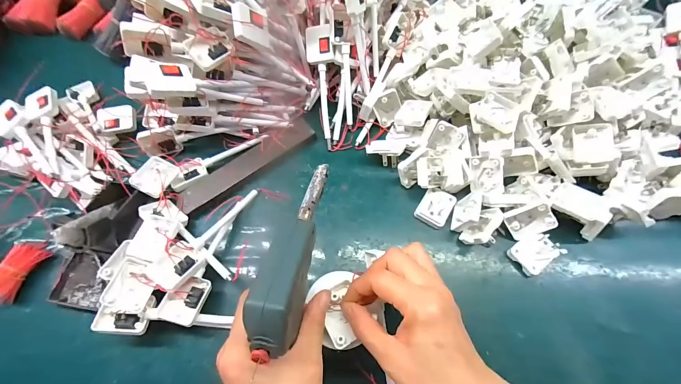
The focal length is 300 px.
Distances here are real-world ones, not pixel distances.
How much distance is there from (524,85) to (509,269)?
226mm

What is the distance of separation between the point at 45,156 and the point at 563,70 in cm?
65.8

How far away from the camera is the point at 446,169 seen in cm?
38.0

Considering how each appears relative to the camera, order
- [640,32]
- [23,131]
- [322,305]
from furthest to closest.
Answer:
[640,32] → [23,131] → [322,305]

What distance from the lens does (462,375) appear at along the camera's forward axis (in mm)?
201

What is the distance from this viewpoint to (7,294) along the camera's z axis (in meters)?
0.341

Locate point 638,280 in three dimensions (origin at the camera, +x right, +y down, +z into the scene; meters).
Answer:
(0.341, 0.101, 0.347)

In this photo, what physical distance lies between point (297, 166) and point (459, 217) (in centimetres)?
22.3

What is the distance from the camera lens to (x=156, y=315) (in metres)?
0.309

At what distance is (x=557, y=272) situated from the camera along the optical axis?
0.352m

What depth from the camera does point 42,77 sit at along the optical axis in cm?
58.2

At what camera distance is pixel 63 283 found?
0.351 meters

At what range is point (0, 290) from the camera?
33.7 centimetres

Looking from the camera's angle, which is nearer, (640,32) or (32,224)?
(32,224)

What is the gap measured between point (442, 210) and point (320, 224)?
0.151 metres

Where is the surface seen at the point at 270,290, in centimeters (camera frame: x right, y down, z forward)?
(-4.4, 6.1, 18.9)

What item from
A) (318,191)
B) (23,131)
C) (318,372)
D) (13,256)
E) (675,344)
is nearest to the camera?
(318,372)

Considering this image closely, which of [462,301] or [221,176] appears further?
[221,176]

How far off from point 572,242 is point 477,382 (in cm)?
26.1

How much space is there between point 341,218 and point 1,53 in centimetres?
66.3

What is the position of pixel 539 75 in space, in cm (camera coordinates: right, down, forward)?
(24.9, -14.5, 37.9)

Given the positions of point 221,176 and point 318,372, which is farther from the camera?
point 221,176

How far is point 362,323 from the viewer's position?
24.2 centimetres
